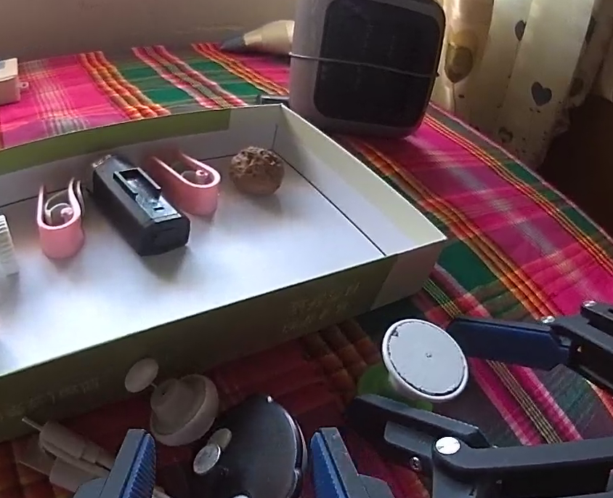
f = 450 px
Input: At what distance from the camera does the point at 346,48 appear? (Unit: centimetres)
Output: 30.6 cm
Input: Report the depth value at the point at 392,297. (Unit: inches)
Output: 8.2 in
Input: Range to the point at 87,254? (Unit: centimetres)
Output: 19.1 cm
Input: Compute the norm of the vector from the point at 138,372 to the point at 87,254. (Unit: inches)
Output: 3.7 in
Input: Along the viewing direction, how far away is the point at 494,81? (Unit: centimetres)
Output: 81.7 cm
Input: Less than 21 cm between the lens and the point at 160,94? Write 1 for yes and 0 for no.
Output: 0
